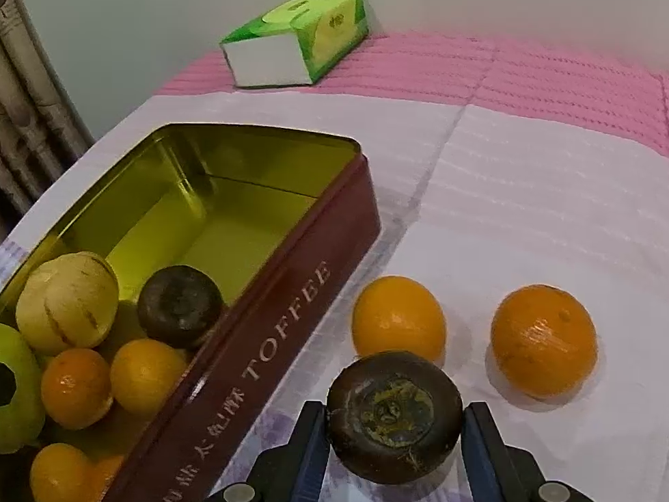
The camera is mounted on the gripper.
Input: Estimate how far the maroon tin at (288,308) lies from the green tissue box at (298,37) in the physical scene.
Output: ~10.8 inches.
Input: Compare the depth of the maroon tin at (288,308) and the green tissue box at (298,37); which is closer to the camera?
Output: The maroon tin.
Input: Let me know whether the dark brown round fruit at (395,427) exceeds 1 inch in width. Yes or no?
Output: Yes.
